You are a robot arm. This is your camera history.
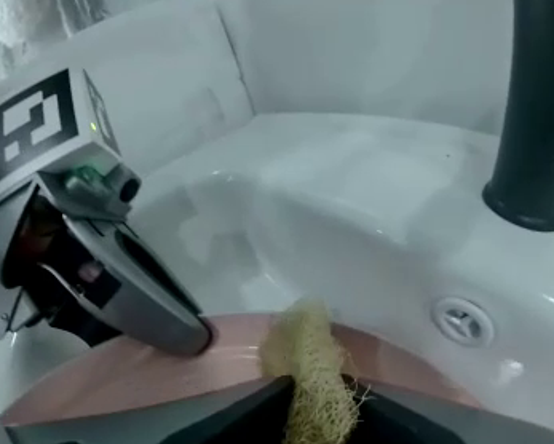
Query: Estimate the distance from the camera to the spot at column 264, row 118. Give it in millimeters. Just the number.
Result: 339
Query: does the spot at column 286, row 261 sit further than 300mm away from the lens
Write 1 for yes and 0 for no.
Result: 0
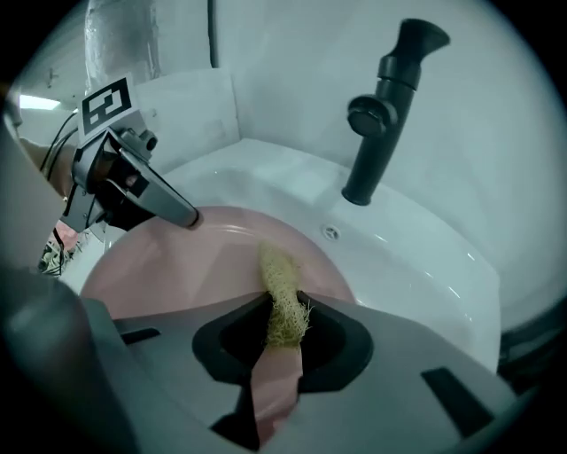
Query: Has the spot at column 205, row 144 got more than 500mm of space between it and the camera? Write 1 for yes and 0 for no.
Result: 0
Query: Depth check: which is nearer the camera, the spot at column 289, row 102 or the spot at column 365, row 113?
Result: spot at column 365, row 113
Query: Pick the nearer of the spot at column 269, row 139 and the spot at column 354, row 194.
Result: spot at column 354, row 194
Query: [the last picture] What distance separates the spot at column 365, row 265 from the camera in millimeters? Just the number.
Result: 160
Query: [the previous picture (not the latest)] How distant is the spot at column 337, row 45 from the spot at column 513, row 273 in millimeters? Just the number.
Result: 252
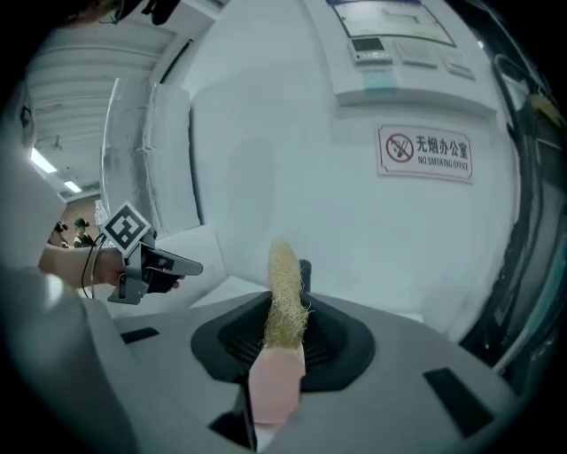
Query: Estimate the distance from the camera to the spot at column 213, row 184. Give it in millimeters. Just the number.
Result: 475
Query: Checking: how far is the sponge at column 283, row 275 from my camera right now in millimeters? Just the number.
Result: 114
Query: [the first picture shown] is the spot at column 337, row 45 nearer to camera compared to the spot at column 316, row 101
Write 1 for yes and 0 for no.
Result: 1
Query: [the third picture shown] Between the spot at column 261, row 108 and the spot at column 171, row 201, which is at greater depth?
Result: spot at column 171, row 201
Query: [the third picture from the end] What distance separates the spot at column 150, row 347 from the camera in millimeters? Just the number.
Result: 132
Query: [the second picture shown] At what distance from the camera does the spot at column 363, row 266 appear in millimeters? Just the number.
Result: 163
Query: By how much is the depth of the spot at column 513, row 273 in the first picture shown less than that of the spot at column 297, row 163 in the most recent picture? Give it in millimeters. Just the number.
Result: 261
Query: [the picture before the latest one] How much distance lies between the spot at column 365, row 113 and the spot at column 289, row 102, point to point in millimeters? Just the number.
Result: 264
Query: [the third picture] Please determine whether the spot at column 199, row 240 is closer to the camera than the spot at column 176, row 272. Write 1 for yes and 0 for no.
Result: 0
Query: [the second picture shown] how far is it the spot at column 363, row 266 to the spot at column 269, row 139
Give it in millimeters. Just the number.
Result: 356
